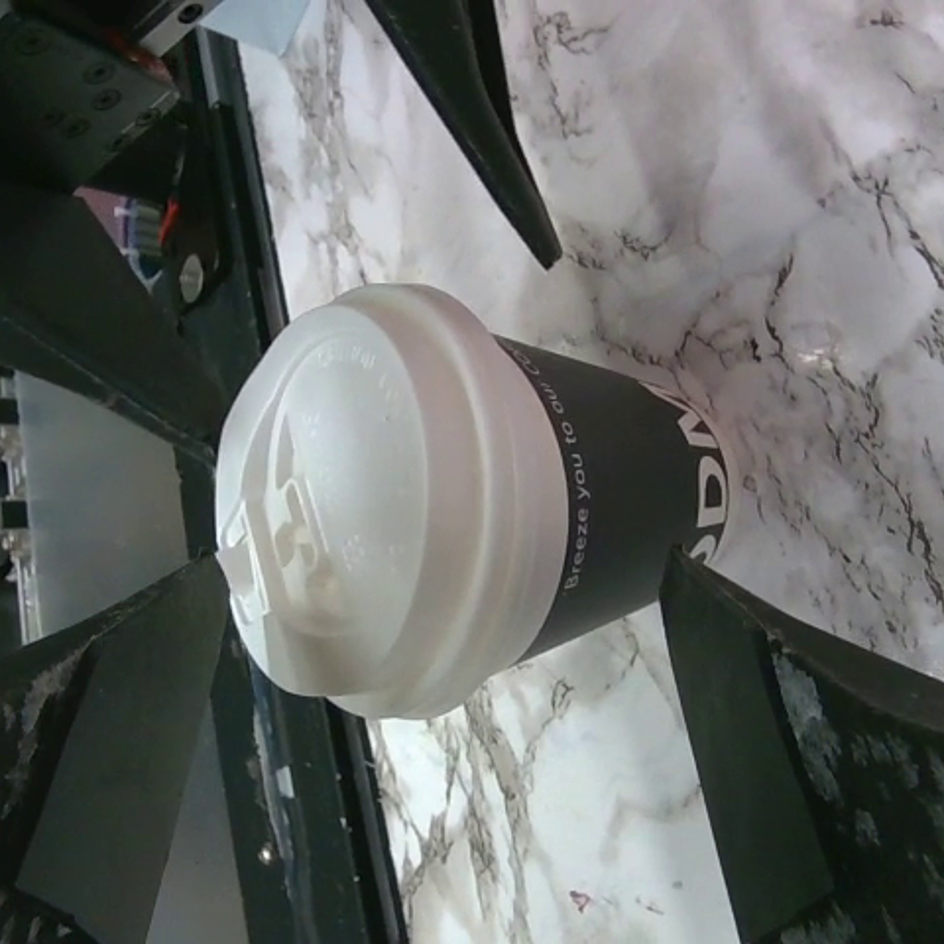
Q1. Which side of the fingers is the white lid located at (392, 555) on, and how far over? [mm] Reply in plain English.
A1. Something like 8 millimetres to the left.

